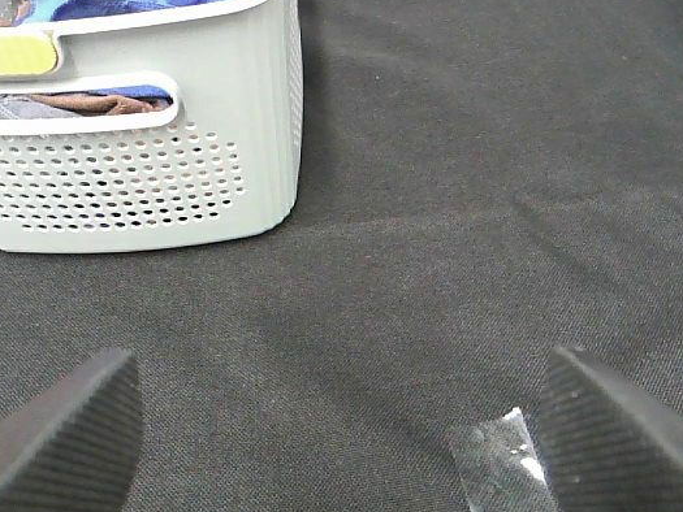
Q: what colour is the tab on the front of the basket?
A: The tab is yellow.
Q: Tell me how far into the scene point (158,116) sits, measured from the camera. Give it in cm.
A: ~35.6 centimeters
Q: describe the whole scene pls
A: A pale grey plastic basket with small round holes sits at the upper left on a dark cloth surface, with fabric items inside it. Two ridged gripper fingers show at the lower left and lower right edges. A shiny, clear strip lies on the cloth beside the right finger.
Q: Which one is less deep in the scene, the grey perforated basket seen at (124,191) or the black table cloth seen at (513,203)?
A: the grey perforated basket
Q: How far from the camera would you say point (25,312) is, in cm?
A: ~43.4 centimeters
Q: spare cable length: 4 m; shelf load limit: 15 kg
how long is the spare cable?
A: 4 m
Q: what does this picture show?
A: A gripper's view of a dark cloth surface with a light perforated basket of fabric items and a shiny clear strip near one finger.
